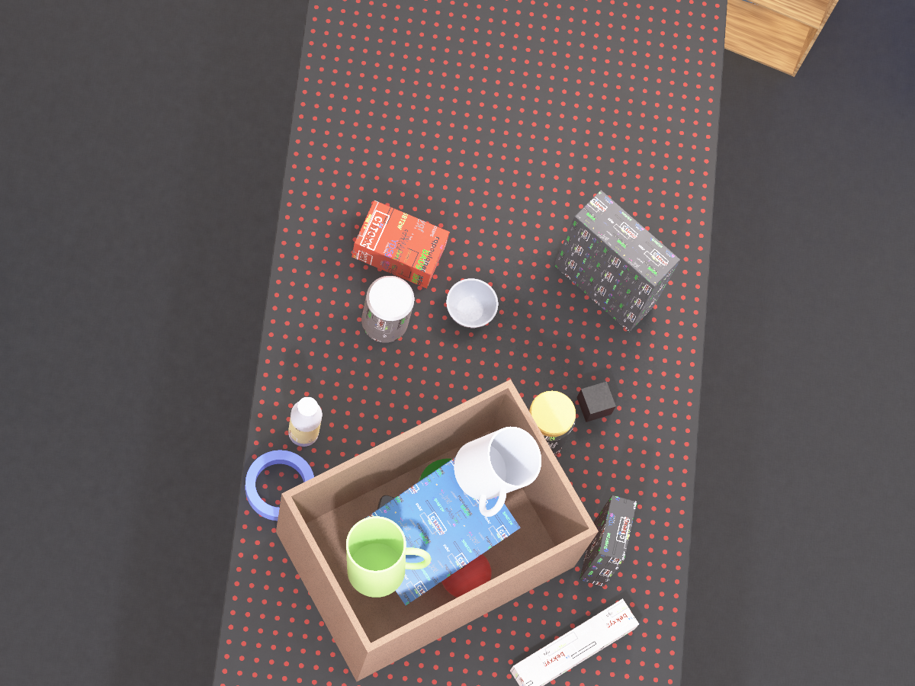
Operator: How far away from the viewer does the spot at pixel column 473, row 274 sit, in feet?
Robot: About 11.8ft.
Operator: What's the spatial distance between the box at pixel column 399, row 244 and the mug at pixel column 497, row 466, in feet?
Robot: About 1.4ft.
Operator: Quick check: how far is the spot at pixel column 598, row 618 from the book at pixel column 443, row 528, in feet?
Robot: About 0.9ft.
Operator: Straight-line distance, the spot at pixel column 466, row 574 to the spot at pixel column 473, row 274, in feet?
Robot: About 1.7ft.
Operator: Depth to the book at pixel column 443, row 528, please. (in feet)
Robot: About 10.9ft.
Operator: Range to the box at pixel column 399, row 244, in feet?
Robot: About 11.6ft.
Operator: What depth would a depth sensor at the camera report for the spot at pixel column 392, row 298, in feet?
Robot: About 11.3ft.
